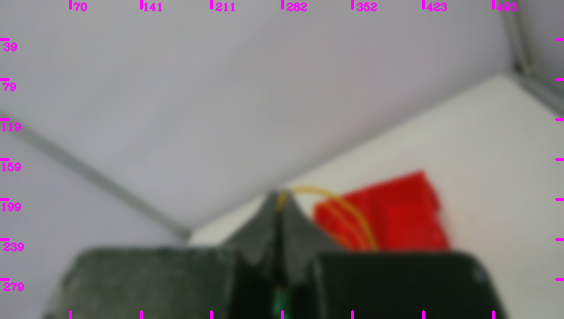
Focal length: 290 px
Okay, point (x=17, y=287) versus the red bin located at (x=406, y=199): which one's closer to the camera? red bin located at (x=406, y=199)
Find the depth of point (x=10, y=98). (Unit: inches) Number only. 32
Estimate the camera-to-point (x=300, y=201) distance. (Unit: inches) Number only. 32
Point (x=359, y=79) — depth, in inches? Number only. 28
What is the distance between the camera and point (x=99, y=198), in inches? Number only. 38
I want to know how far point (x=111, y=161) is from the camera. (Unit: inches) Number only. 37
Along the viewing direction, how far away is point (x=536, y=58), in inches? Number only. 24
